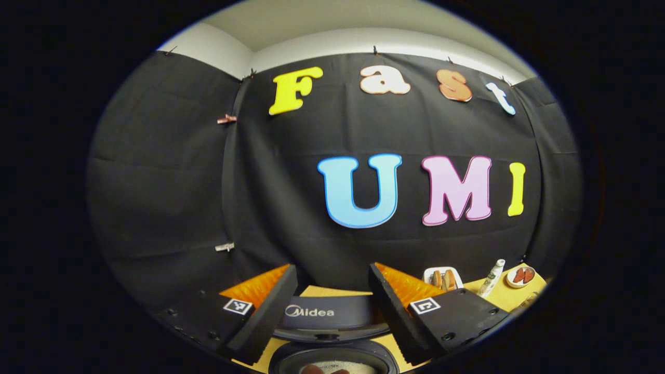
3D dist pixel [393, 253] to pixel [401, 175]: 36.9 centimeters.
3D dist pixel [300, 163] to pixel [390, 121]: 43.6 centimeters.
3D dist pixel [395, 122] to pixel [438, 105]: 26.0 centimeters.
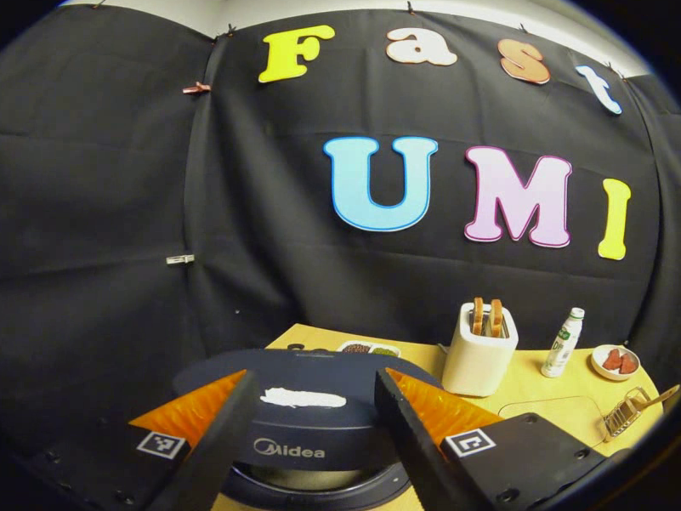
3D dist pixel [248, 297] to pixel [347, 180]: 56.0 centimeters.
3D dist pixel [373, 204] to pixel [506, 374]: 65.5 centimeters.
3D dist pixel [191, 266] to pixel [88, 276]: 40.6 centimeters.
